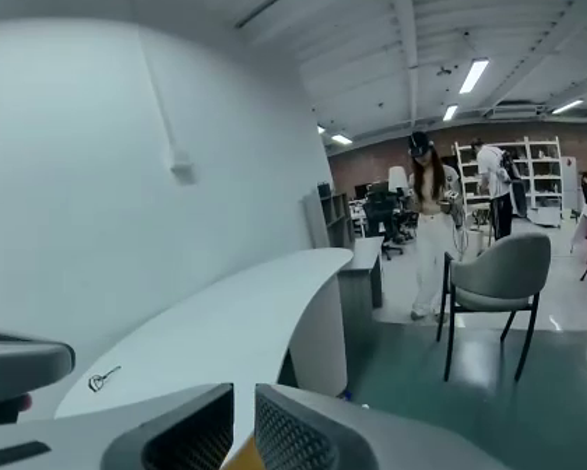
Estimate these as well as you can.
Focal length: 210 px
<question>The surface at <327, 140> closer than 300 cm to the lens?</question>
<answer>No.</answer>
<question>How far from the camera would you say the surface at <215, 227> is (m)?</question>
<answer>0.989 m.</answer>
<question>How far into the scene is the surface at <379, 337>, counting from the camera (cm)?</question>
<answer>139.5 cm.</answer>
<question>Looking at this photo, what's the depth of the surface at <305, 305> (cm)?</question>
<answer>54.2 cm.</answer>
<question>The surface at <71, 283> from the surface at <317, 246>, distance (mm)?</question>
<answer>1641 mm.</answer>
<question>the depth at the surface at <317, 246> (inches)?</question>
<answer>71.2 in.</answer>
